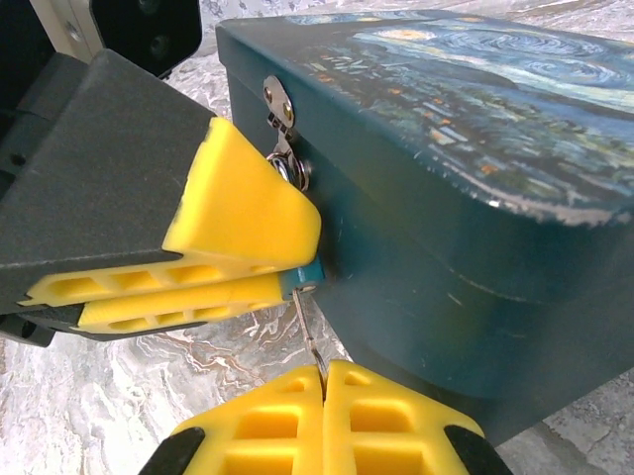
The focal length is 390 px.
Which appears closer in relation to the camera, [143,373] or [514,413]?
[514,413]

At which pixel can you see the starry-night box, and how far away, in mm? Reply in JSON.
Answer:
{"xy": [466, 148], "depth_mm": 67}

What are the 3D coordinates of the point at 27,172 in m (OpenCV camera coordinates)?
(-0.058, -0.013, 0.076)

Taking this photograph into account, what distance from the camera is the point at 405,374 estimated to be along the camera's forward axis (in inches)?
3.89

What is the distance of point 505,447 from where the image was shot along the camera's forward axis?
0.13 m

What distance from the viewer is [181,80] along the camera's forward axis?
0.53 metres

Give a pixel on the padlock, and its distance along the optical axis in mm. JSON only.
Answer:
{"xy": [309, 274], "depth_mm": 107}

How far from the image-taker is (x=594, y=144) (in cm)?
6.8

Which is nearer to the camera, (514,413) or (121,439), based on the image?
(514,413)

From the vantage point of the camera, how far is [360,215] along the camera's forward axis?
98 millimetres

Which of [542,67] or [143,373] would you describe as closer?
[542,67]

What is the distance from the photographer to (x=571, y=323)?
0.07 metres

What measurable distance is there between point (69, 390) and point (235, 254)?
8.62 inches

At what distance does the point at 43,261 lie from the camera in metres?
0.07

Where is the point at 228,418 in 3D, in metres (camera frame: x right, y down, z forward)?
(-0.016, 0.031, 0.067)

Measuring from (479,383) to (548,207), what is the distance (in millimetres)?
45

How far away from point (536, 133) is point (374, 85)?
0.125 feet

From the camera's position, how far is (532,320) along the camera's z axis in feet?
0.22

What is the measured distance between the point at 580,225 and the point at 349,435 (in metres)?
0.05

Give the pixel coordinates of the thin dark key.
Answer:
(305, 328)
